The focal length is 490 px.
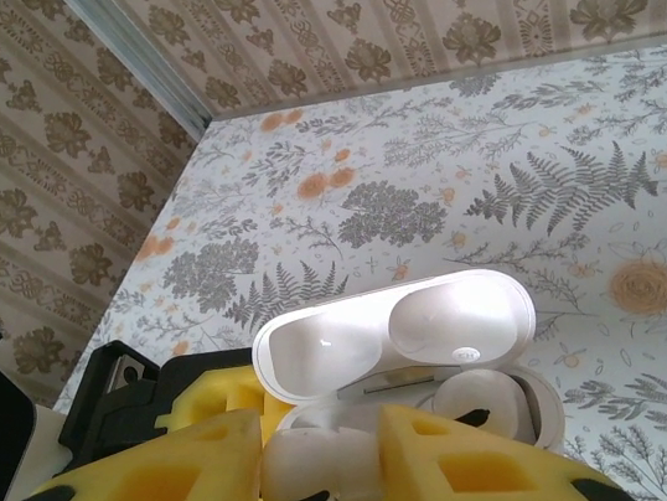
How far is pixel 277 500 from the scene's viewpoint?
8.5cm

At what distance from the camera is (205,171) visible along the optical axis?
0.74 metres

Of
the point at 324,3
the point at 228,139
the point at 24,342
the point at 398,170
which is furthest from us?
the point at 228,139

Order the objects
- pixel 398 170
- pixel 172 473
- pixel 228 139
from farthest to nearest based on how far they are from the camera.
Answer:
pixel 228 139
pixel 398 170
pixel 172 473

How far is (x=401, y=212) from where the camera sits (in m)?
0.52

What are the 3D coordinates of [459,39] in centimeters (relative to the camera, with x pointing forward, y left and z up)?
(59.1, -15.3, 25.8)

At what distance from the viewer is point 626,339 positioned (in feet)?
1.17

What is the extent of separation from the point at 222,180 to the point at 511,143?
0.40m

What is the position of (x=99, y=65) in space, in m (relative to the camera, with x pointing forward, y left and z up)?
(0.727, 0.362, 0.287)

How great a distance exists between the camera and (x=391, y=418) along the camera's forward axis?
85 mm

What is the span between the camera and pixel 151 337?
0.59 metres

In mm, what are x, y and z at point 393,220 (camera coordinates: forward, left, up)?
(517, -63, 32)

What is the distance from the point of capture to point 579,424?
13.38 inches

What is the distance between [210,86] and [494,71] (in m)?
0.47

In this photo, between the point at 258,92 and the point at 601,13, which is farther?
the point at 258,92

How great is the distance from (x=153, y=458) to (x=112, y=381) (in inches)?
3.48

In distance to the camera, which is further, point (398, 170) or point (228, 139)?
point (228, 139)

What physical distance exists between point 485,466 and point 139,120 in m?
0.83

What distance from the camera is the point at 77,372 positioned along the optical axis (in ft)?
2.05

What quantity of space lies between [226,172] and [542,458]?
689 mm

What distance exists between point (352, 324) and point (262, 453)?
3.1 cm

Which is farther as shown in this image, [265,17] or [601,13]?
[265,17]

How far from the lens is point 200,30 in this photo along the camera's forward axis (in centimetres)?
70.9
